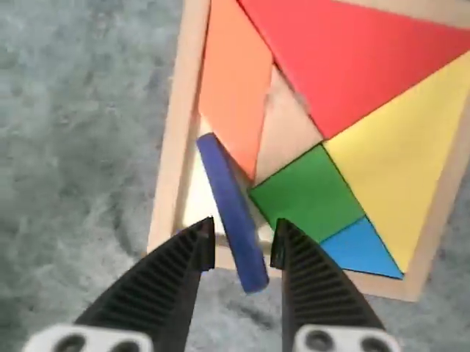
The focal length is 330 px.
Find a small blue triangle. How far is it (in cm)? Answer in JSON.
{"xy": [356, 248], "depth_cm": 14.5}
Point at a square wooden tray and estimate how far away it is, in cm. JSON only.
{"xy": [183, 128], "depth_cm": 13.9}
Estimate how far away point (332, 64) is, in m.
0.13
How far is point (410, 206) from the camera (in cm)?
14.1
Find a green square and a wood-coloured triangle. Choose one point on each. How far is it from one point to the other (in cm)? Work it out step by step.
Green square: at (309, 193), depth ≈ 14.0 cm
Wood-coloured triangle: at (291, 133), depth ≈ 13.8 cm
Offset in the image plane ≈ 2.6 cm
Depth offset = 14.0 − 13.8 = 0.2 cm
Distance = √(offset in the image plane² + depth offset²) = √(2.6² + 0.2²) = 2.6 cm
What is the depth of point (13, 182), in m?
0.15
